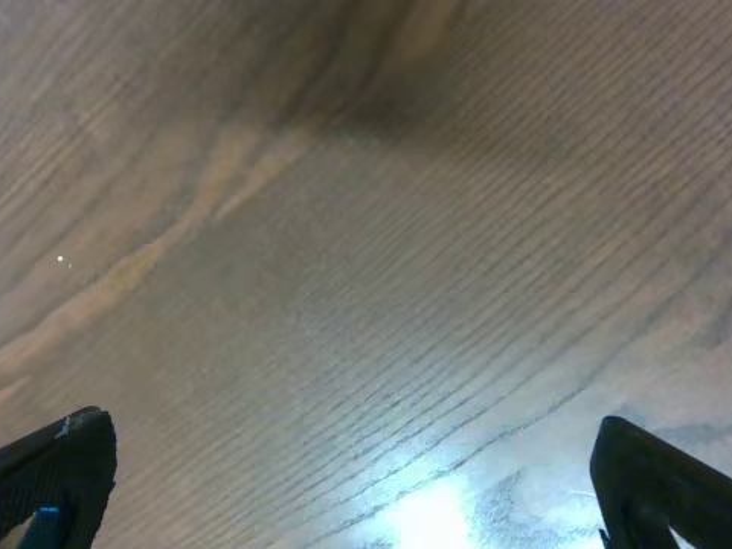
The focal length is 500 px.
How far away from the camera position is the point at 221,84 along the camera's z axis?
0.785 ft

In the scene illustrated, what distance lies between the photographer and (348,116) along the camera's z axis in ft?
0.761

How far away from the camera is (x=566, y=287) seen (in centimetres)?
22.4

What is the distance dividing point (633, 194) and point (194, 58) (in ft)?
0.704

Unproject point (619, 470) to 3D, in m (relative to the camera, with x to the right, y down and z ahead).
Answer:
(0.044, 0.034, 0.087)

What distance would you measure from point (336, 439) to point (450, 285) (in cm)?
9.5

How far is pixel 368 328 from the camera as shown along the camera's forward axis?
0.782 ft

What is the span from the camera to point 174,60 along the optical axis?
0.242 m

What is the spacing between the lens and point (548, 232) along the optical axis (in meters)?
0.224

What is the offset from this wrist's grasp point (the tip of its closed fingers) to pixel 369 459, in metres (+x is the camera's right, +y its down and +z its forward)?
(0.006, 0.057, 0.148)

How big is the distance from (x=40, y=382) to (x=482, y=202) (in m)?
0.254

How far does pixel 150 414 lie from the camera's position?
0.258 m

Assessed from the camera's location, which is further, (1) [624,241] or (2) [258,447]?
(2) [258,447]

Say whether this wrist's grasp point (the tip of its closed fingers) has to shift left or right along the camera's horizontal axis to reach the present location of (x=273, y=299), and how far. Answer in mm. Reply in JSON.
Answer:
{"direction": "left", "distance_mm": 42}

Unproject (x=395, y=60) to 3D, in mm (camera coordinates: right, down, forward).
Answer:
(14, -99, 227)

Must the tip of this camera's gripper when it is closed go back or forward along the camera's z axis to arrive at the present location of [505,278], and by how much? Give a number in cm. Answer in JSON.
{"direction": "forward", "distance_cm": 13.3}

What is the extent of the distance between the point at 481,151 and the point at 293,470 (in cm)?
18.0

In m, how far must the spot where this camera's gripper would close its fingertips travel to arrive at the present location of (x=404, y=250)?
0.147

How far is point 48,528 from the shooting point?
8.0cm

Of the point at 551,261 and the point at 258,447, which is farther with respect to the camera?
the point at 258,447

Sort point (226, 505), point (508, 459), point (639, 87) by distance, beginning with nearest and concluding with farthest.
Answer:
point (639, 87) → point (508, 459) → point (226, 505)

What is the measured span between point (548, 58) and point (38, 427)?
0.323 metres

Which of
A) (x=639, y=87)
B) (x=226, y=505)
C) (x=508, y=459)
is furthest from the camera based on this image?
(x=226, y=505)

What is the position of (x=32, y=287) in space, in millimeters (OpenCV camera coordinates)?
(-182, 7, 262)

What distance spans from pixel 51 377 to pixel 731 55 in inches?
14.22

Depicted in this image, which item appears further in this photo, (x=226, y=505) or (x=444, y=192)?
(x=226, y=505)

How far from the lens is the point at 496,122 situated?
223 mm
